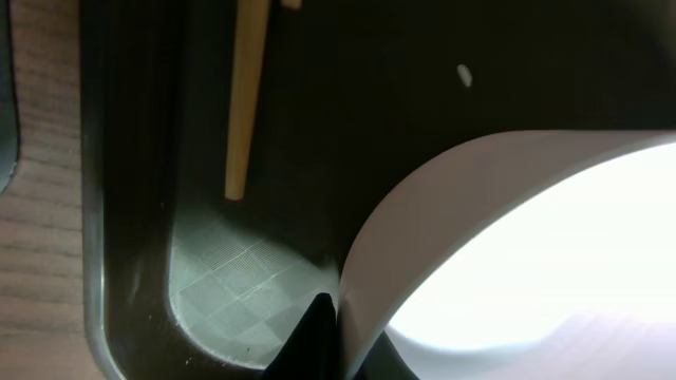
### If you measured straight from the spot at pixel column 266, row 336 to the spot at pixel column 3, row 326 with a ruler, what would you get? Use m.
About 0.074 m.

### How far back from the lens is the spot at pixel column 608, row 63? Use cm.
About 9.8 cm.

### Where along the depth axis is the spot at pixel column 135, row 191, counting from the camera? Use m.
About 0.082 m.

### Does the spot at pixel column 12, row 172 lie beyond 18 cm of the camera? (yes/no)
No.

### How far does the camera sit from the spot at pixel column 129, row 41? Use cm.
About 7.0 cm.

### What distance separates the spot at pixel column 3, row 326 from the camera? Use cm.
About 9.7 cm.

